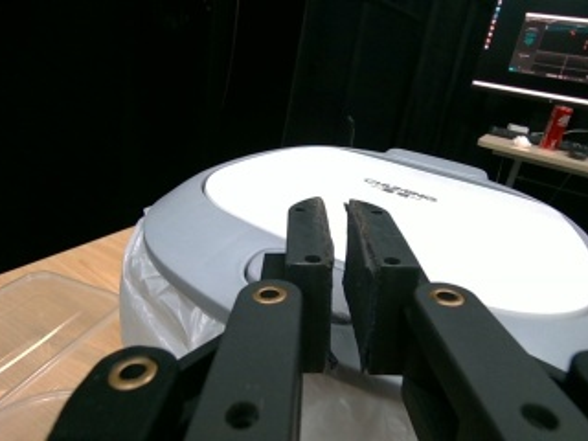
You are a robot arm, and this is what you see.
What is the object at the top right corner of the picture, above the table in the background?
It is a monitor with its screen switched on.
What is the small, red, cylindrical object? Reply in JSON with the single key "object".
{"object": "drink can"}
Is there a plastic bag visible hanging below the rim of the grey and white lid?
Yes, there is.
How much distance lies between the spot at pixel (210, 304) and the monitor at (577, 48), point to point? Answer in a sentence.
I get 1.79 m.
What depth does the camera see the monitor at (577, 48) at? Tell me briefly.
1.41 m or so.
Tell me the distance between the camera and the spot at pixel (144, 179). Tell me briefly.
Close to 1.45 m.
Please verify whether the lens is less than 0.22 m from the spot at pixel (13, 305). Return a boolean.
False
